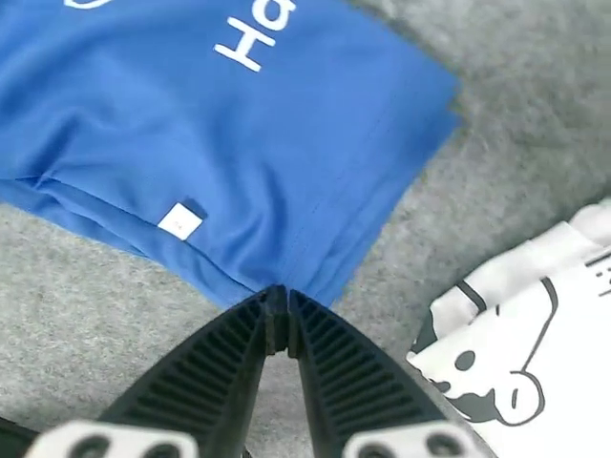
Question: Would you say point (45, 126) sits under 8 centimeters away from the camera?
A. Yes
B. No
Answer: B

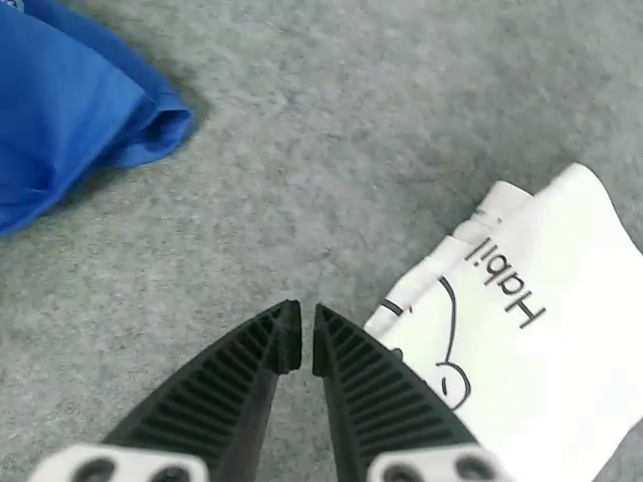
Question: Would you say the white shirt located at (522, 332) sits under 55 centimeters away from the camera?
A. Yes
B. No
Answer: A

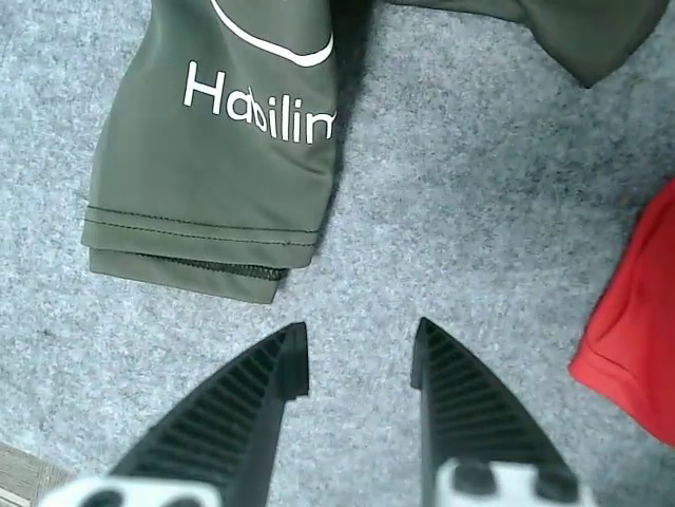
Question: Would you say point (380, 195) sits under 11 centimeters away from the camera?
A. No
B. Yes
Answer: A

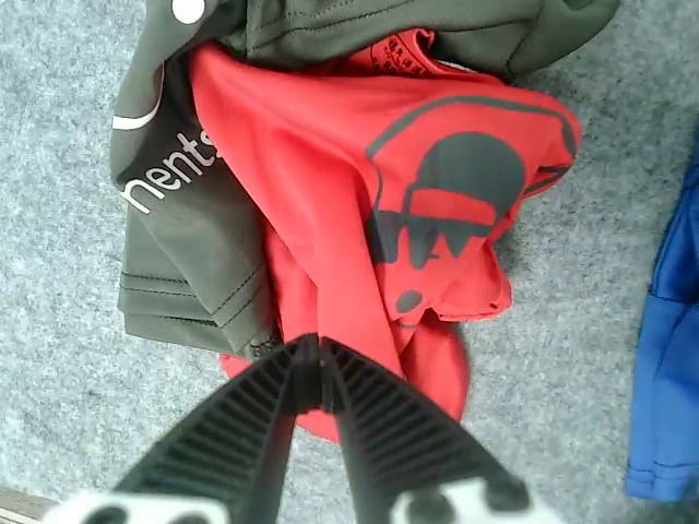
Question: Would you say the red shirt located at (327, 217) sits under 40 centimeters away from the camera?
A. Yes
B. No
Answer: A

